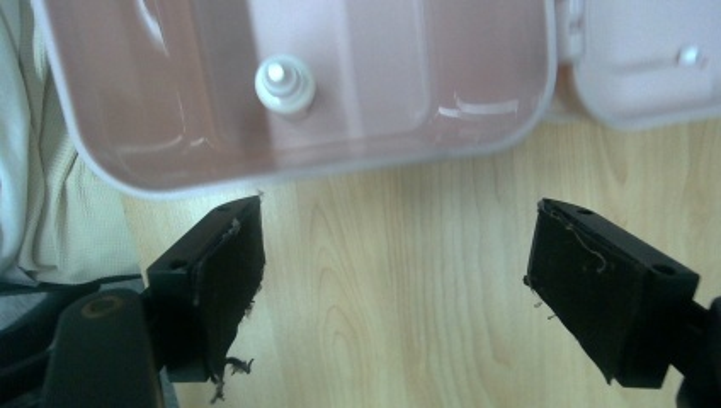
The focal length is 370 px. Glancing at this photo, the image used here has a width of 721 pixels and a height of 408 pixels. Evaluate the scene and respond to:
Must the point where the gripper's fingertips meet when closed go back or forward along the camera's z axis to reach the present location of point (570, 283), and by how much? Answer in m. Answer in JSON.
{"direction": "back", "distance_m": 0.025}

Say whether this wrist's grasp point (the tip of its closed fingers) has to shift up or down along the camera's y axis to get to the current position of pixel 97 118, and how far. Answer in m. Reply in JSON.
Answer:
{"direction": "up", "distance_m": 0.035}

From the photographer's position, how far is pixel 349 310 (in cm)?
27.1

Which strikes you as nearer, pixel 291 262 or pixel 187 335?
pixel 187 335

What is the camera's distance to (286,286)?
264mm

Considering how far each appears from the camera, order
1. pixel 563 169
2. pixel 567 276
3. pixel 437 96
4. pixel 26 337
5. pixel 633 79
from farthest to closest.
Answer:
pixel 26 337 → pixel 563 169 → pixel 437 96 → pixel 633 79 → pixel 567 276

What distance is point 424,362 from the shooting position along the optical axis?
28.5 centimetres

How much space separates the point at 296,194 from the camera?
25.1cm

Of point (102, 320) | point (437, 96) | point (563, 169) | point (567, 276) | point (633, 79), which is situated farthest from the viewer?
point (563, 169)

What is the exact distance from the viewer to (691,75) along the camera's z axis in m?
0.15

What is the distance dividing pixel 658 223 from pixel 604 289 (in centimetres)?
26.7

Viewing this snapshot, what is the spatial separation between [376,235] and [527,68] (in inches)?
6.23

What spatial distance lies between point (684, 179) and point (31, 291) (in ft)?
2.06

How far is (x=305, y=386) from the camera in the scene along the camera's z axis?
11.04 inches

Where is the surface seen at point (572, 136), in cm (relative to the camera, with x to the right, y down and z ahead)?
(14.9, -4.7, 25.9)

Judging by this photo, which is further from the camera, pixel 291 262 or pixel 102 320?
pixel 291 262

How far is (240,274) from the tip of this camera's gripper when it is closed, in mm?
46

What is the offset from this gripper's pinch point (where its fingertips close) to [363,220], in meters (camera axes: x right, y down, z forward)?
(-0.007, 0.005, 0.146)

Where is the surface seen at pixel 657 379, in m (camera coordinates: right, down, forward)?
(0.059, 0.035, 0.073)

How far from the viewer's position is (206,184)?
0.13 m

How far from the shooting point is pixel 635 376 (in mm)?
73

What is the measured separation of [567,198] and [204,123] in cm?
25.5

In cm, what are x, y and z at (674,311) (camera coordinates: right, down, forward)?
(5.8, 2.0, 6.8)

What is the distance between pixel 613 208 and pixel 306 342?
0.25 meters

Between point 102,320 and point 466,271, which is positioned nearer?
point 102,320

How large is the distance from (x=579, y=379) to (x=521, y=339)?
0.07 meters

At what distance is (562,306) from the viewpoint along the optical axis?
0.297ft
